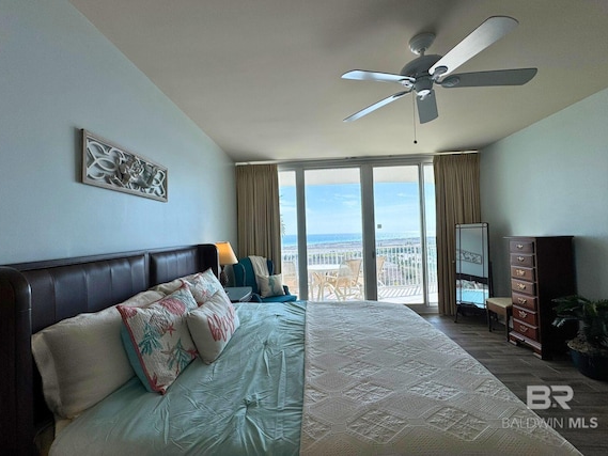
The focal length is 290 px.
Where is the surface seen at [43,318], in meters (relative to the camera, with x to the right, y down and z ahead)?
(-1.03, 0.36, 1.08)

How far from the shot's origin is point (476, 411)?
1032 millimetres

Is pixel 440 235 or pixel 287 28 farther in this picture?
pixel 440 235

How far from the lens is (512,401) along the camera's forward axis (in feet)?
3.61

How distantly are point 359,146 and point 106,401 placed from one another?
3.85 m

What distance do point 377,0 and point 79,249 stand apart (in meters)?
2.05

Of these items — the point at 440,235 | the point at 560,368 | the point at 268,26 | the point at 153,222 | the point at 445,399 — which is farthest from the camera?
the point at 440,235

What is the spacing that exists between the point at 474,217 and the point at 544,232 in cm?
116

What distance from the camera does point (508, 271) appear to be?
4.18 m

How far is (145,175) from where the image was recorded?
6.76ft

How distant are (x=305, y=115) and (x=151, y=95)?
1.44 metres

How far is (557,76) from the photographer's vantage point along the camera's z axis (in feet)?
7.91

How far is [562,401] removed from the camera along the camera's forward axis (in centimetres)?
232

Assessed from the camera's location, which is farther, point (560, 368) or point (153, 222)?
point (560, 368)

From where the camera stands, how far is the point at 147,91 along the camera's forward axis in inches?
83.8

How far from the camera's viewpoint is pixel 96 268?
4.63 ft

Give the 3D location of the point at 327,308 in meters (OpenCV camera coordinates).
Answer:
(0.19, 0.67, 2.41)

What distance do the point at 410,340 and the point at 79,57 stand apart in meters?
2.41

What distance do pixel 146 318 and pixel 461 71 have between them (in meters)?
2.70

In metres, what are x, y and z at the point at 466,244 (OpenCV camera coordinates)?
(2.37, 0.23, 4.30)

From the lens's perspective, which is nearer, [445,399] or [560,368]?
[445,399]

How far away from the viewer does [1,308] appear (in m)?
0.90

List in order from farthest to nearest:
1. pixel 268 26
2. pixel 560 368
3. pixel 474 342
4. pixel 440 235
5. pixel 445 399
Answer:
pixel 440 235 → pixel 474 342 → pixel 560 368 → pixel 268 26 → pixel 445 399
